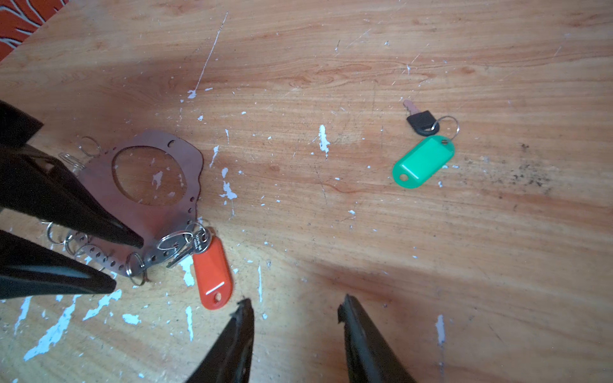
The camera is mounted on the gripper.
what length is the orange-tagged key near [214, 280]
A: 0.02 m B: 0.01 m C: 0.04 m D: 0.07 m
C
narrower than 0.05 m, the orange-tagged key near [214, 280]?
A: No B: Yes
B
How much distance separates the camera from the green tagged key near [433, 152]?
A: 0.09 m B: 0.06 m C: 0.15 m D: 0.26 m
C
